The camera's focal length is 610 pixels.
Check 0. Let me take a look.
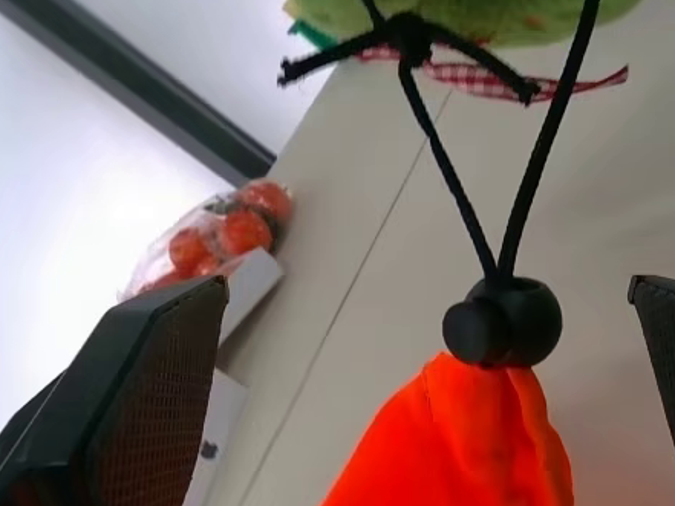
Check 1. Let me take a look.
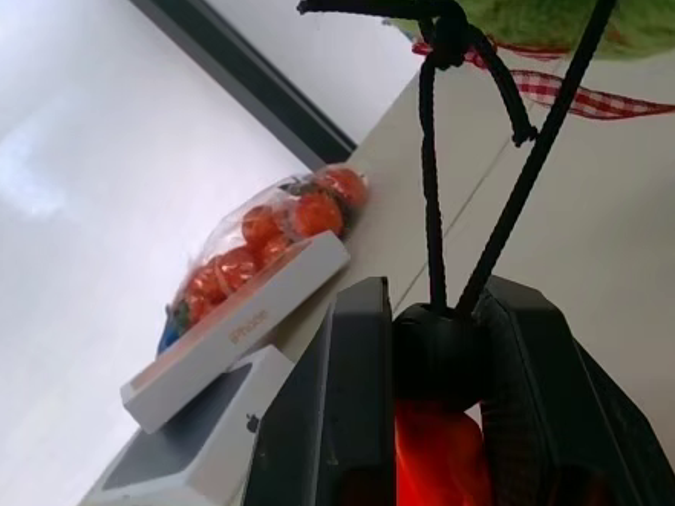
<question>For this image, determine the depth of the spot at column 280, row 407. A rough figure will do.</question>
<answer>71 millimetres</answer>
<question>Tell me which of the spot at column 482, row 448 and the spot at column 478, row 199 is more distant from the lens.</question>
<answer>The spot at column 478, row 199</answer>
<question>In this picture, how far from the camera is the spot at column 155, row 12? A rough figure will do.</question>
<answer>913 millimetres</answer>
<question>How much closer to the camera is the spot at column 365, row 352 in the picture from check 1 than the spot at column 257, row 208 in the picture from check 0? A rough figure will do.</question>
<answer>423 millimetres</answer>
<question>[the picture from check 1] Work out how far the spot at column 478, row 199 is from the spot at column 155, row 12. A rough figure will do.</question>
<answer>748 millimetres</answer>
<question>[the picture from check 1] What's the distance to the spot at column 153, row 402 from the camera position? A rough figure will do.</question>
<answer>391 millimetres</answer>
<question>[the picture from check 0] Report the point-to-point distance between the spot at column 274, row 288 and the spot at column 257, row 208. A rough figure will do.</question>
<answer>85 millimetres</answer>
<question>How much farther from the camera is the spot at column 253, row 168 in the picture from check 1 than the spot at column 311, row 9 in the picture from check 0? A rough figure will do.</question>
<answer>846 millimetres</answer>
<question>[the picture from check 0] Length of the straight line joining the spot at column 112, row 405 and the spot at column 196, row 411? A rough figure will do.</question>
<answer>24 millimetres</answer>
